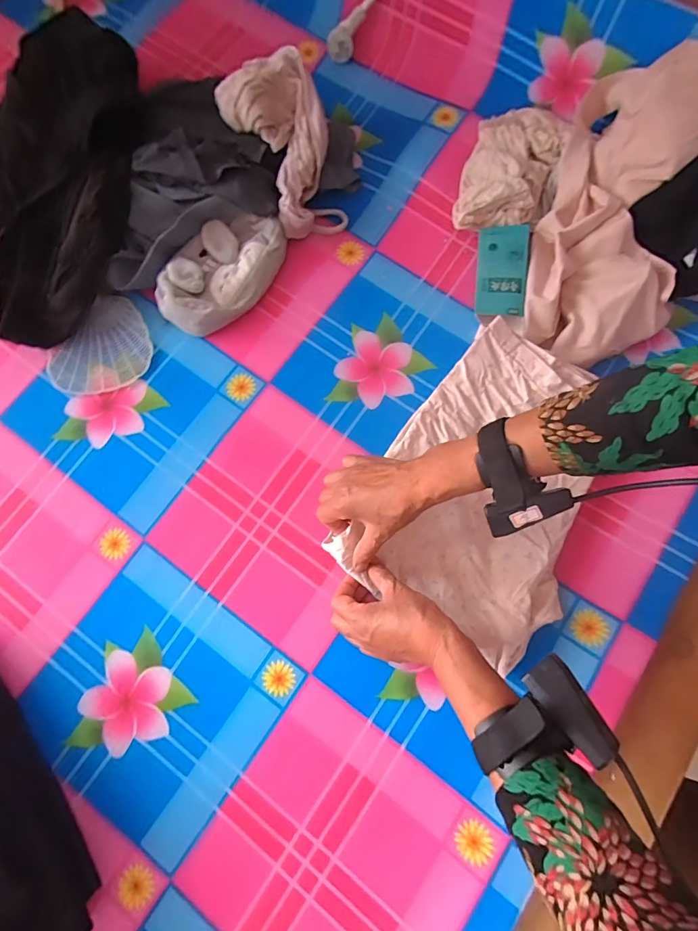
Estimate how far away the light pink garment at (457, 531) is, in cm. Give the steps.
Opposite edges: (505, 319), (473, 643)
Physical size ≈ 36.5 cm
Size in pixels = √((505 - 473)² + (643 - 319)²) = 326 px
Focal length ≈ 430 px
Depth = focal length · physical size / size in pixels = 430 · 36.5 / 326 = 48.1 cm
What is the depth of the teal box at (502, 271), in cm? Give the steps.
Opposite edges: (505, 225), (501, 315)
Physical size ≈ 11.3 cm
Size in pixels = √((505 - 501)² + (315 - 225)²) = 90 px
Depth = focal length · physical size / size in pixels = 430 · 11.3 / 90 = 54.0 cm
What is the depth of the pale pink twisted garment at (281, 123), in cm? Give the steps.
Opposite edges: (233, 71), (310, 231)
Physical size ≈ 23.0 cm
Size in pixels = √((310 - 233)² + (231 - 71)²) = 178 px
Depth = focal length · physical size / size in pixels = 430 · 23.0 / 178 = 55.6 cm
